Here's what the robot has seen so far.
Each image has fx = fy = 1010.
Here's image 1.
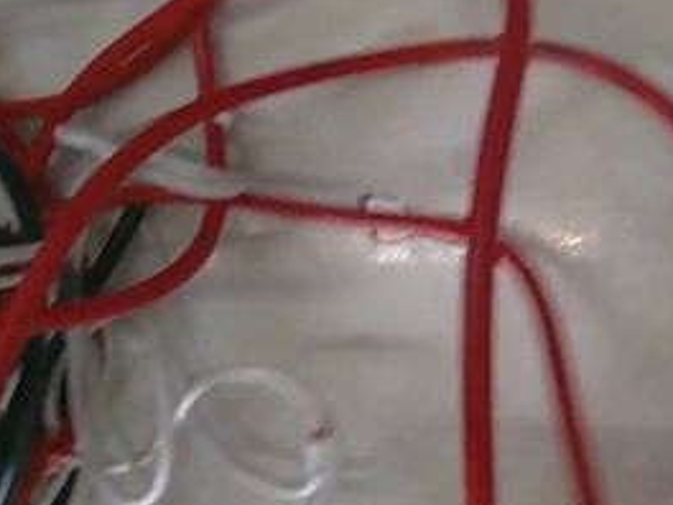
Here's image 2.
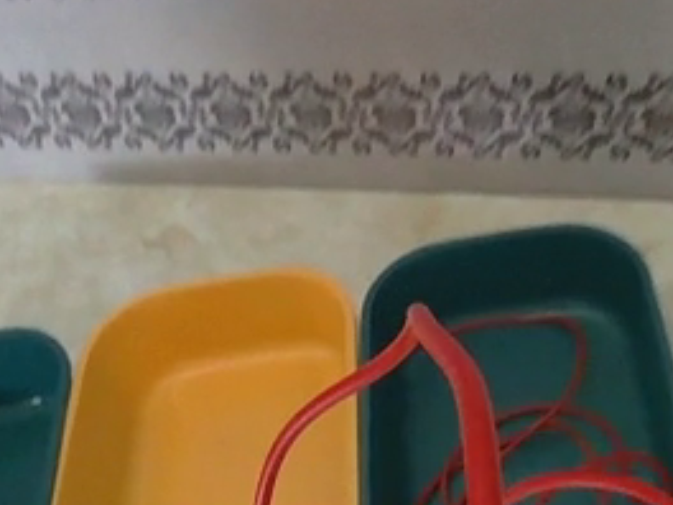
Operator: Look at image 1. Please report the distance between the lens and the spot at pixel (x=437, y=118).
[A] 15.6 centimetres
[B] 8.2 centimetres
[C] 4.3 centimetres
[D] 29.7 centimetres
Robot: [A] 15.6 centimetres
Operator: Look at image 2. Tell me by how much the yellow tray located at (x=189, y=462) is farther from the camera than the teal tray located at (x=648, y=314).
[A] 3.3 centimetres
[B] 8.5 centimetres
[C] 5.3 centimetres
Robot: [B] 8.5 centimetres
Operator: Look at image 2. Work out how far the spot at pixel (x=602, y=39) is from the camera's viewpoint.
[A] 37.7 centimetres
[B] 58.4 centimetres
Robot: [B] 58.4 centimetres
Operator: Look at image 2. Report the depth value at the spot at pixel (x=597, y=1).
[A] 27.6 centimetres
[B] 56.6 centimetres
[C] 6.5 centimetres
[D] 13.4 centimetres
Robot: [B] 56.6 centimetres
